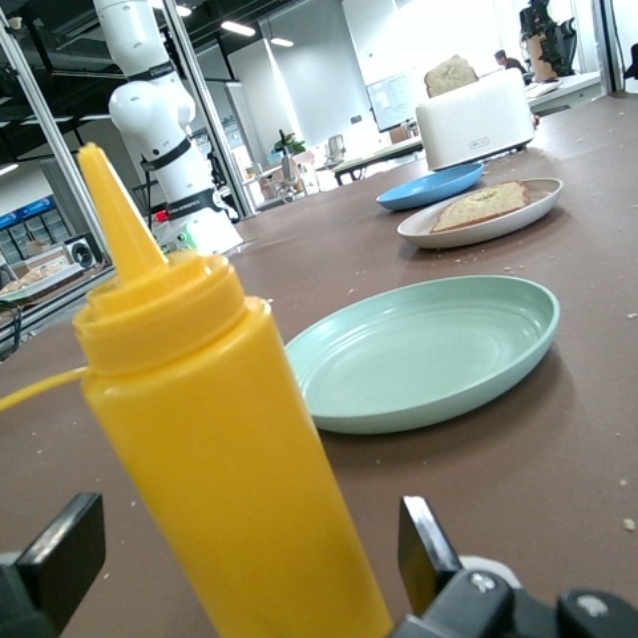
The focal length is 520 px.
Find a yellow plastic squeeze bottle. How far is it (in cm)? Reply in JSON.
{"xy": [190, 391], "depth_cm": 10.2}
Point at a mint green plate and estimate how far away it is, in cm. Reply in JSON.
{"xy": [415, 355], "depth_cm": 36.5}
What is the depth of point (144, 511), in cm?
31.1
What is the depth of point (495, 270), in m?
0.484
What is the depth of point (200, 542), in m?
0.117
